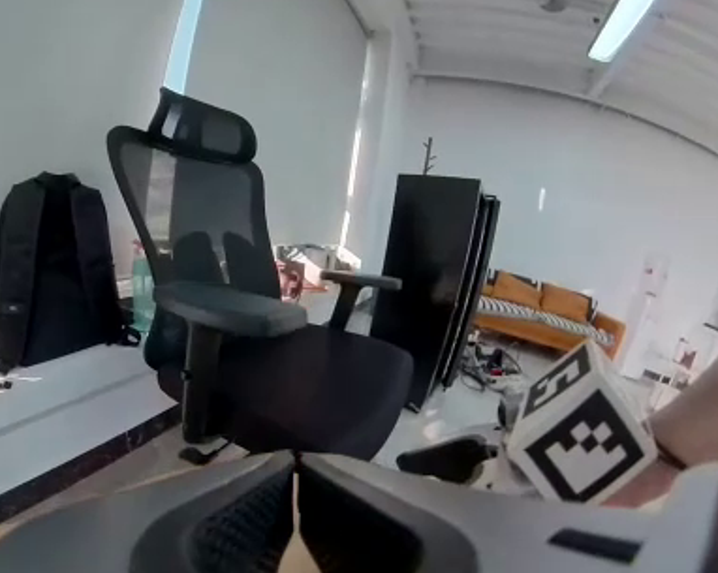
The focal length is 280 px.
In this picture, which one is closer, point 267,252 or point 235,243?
point 235,243

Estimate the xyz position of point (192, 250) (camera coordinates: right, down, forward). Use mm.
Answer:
(-417, -100, 641)

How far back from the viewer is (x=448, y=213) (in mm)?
1198

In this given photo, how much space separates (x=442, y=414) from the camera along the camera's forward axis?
1413mm

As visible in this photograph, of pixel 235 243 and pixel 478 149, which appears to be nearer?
pixel 235 243

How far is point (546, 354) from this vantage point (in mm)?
2581

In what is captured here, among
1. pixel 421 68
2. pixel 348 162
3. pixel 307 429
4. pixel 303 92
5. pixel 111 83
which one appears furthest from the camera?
pixel 421 68

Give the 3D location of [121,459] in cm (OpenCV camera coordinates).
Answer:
(-75.2, 56.5, 61.2)

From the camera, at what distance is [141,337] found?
26.63 inches

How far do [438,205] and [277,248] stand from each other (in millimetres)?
952

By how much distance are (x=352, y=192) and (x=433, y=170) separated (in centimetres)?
125.9

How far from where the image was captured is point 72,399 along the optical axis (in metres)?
0.463

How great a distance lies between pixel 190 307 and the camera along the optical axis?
29.5 centimetres

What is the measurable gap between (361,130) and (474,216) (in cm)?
172.0

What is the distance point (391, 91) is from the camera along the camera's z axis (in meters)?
2.458

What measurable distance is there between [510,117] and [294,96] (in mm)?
2645

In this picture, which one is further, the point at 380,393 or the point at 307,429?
the point at 380,393

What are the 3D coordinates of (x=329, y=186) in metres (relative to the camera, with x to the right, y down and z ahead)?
(-0.204, -0.766, 2.131)

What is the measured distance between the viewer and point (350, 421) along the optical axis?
0.477 m

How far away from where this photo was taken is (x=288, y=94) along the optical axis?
55.96 inches

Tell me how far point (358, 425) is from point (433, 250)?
3.035 feet

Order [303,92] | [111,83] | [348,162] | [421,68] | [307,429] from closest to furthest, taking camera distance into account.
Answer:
[307,429] → [111,83] → [303,92] → [348,162] → [421,68]

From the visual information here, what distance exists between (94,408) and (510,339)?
10.350ft
